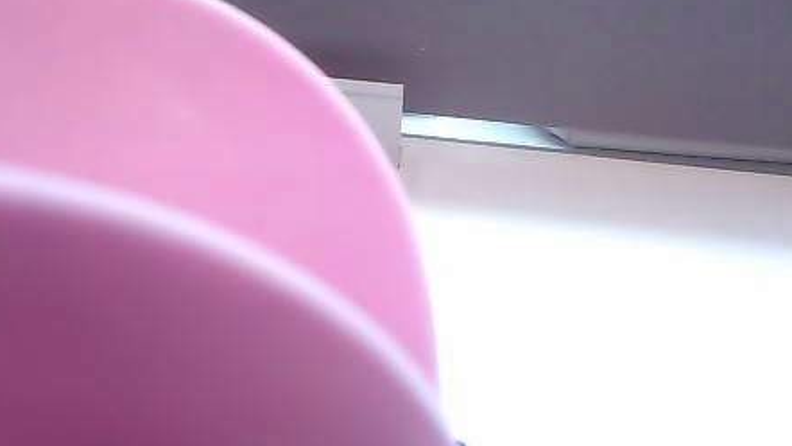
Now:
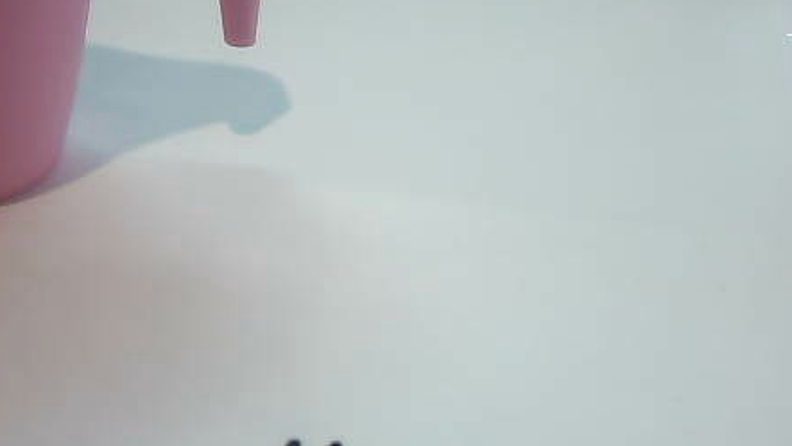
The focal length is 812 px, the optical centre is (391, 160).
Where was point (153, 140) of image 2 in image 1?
out of view
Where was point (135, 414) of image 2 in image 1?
out of view
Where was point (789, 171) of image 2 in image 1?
out of view
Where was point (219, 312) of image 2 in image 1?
out of view
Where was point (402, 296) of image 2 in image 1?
out of view
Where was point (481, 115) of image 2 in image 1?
out of view
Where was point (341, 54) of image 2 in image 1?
out of view
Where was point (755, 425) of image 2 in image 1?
out of view
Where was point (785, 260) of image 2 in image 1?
out of view
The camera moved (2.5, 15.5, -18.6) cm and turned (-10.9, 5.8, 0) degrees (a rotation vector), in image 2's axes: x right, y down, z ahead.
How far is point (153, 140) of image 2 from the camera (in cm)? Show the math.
In image 1: out of view, so can't triangulate
Depth by eye ≈ 36.7 cm
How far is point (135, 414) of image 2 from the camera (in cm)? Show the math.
In image 1: out of view, so can't triangulate
Depth by eye ≈ 25.0 cm
